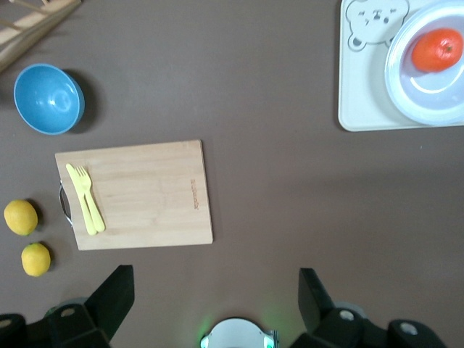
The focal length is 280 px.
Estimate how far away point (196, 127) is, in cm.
60.0
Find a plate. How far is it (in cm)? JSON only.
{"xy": [429, 98], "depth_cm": 55.7}
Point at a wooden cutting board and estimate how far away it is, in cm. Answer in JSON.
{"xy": [148, 188], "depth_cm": 62.6}
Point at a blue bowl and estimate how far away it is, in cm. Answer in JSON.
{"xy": [48, 98], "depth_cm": 58.8}
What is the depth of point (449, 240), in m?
0.623
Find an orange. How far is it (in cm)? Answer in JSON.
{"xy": [437, 51], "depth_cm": 49.5}
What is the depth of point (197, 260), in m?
0.676
